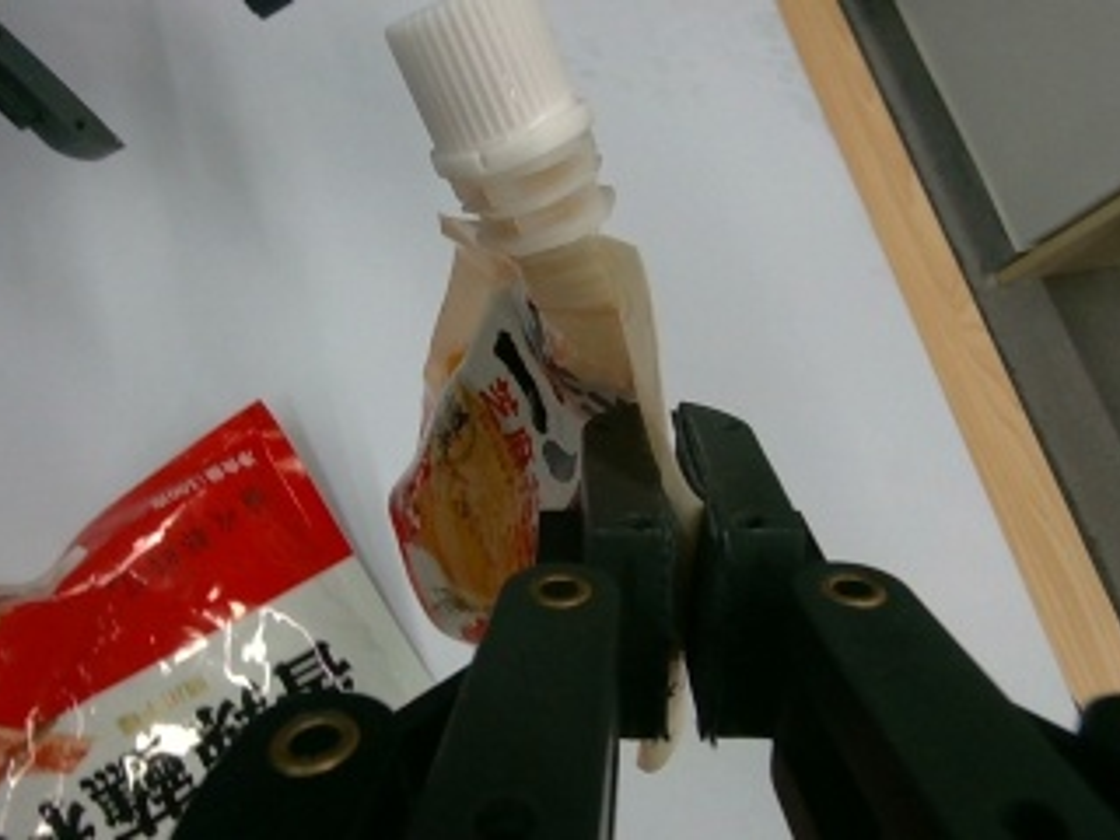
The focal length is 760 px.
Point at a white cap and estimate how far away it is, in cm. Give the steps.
Position in the image: (505, 113)
Edges: (422, 108), (553, 52)
Size in the image = √((553 − 422)² + (108 − 52)²) = 142 px
True size ≈ 1.6 cm
Distance from the camera = focal length × true size ÷ size in the image = 760 × 1.6 ÷ 142 = 8.6 cm
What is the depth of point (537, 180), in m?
0.09
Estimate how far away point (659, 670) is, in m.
0.08
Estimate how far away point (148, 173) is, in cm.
31.0
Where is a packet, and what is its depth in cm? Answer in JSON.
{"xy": [57, 694], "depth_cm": 22.5}
